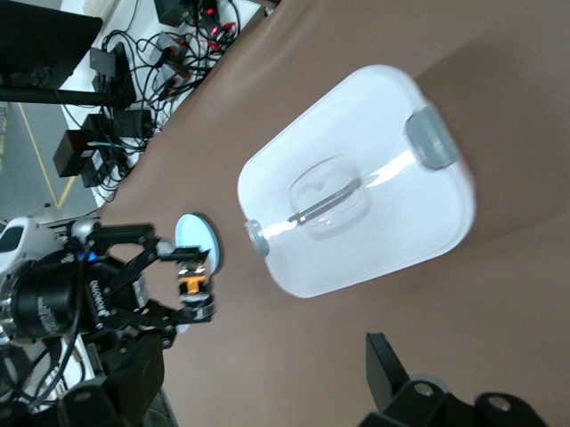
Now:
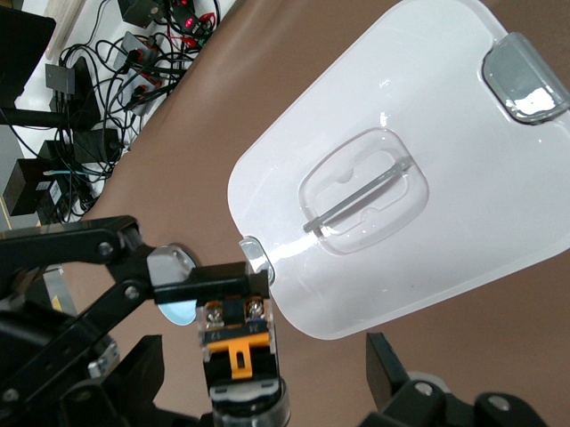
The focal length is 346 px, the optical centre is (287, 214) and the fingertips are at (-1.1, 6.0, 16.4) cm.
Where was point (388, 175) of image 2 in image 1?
[346, 189]
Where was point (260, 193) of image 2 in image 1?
[261, 190]
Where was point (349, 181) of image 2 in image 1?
[321, 189]
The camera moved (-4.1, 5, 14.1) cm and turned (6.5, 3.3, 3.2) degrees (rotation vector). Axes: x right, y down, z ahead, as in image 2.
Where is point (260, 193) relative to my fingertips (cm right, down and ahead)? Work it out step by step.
Match in image 1: (261, 190)
Lens distortion: small
With the camera's turn undone = (261, 190) rotated by (-6.5, -3.3, -3.2) degrees = (241, 231)
Disparity in y = 231 - 193 = 38 px
Pixels from centre = 231 - 214 = 17 px
Depth = (focal length * move down - pixels from centre * move ahead) / disparity = (346 * 5 - 17 * 14.1) / 38 = (1730 - 239.7) / 38 = 1490.3 / 38 = 39.2 cm
Right of the camera = (x - centre x) * depth / focal length = (260 - 287) * 39.2 / 346 = -3.1 cm
Down from the camera = (y - centre y) * depth / focal length = (193 - 214) * 39.2 / 346 = -2.4 cm
Offset = (right, down, depth) - fingertips = (-3.1, -2.4, 39.2) - (-1.1, 6.0, 16.4) = (-2.0, -8.4, 22.8) cm
Between the fingers? no
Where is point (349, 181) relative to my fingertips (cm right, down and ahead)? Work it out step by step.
Match in image 1: (321, 189)
Lens distortion: small
With the camera's turn undone = (321, 189) rotated by (-6.5, -3.3, -3.2) degrees = (301, 227)
Disparity in x = 301 - 349 = -48 px
Pixels from centre = 301 - 287 = 14 px
Depth = (focal length * move right - pixels from centre * move ahead) / disparity = (346 * (-4.1) - 14 * 14.1) / (-48) = (-1418.6 - 197.4) / (-48) = -1616 / (-48) = 33.7 cm
Right of the camera = (x - centre x) * depth / focal length = (349 - 287) * 33.7 / 346 = 6.0 cm
Down from the camera = (y - centre y) * depth / focal length = (181 - 214) * 33.7 / 346 = -3.2 cm
Offset = (right, down, depth) - fingertips = (6.0, -3.2, 33.7) - (-1.1, 6.0, 16.4) = (7.1, -9.2, 17.3) cm
Between the fingers? no
